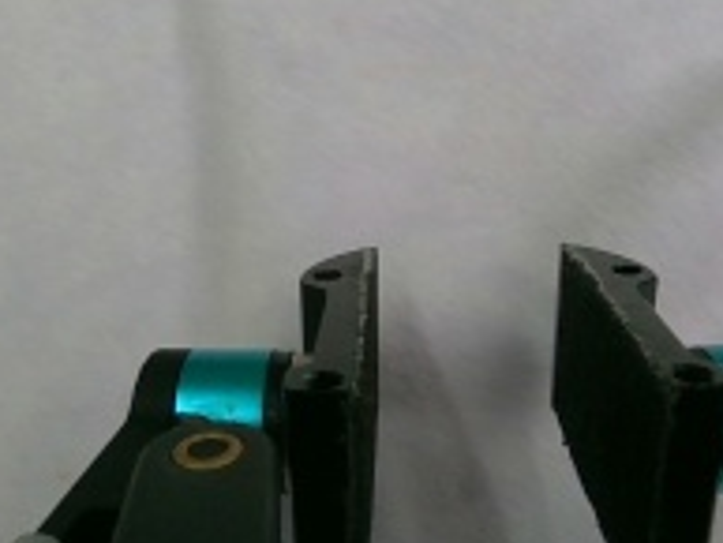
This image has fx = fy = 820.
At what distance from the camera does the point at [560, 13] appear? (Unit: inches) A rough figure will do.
6 inches.
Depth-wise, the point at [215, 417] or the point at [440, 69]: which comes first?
The point at [215, 417].
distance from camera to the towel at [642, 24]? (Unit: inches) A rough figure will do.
6 inches.
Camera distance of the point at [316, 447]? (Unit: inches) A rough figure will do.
3 inches.
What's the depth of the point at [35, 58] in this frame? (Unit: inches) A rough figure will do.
7 inches.
